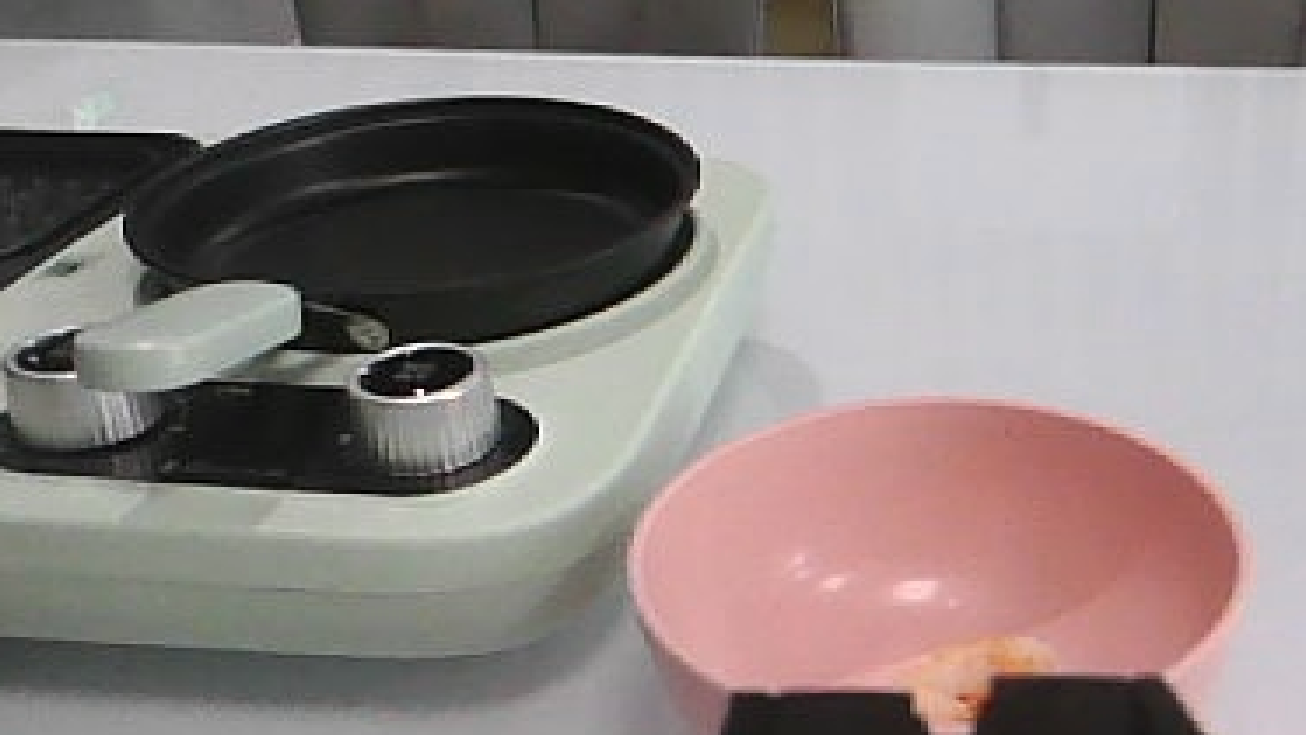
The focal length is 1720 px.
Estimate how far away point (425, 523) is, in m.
0.380
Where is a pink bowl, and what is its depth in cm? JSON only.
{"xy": [838, 544], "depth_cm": 41.8}
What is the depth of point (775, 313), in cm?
62.1
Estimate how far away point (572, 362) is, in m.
0.452
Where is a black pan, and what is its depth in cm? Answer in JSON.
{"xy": [435, 218], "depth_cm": 55.4}
